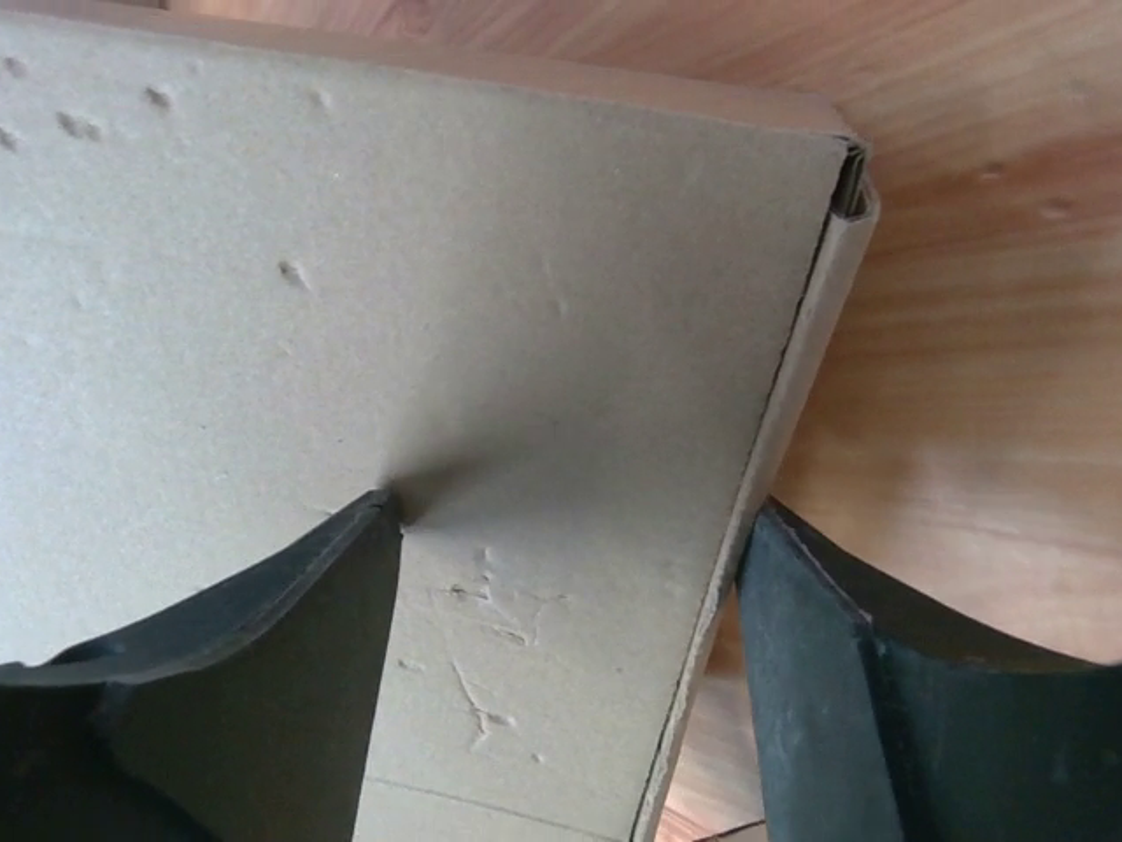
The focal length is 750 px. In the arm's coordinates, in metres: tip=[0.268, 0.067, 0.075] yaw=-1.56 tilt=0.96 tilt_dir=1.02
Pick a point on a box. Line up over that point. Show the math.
Box: at (256, 271)
Spot straight below the gripper: (532, 507)
Offset right in the image ≈ -0.017 m
Offset up in the image ≈ 0.050 m
Image right, in the arm's axes = (cos(yaw), sin(yaw)) = (cos(-1.56), sin(-1.56)) = (0.011, -1.000)
Image up, in the arm's axes = (-sin(yaw), cos(yaw)) = (1.000, 0.011)
Move = offset right * image right + offset up * image up = -0.017 * (0.011, -1.000) + 0.050 * (1.000, 0.011) = (0.050, 0.018) m
Goal = tip + move = (0.268, 0.067) + (0.050, 0.018) = (0.318, 0.085) m
Length of the move = sqrt(0.050^2 + 0.018^2) = 0.053 m
Lined up already (within 0.02 m)? 0.053 >= 0.02, so no
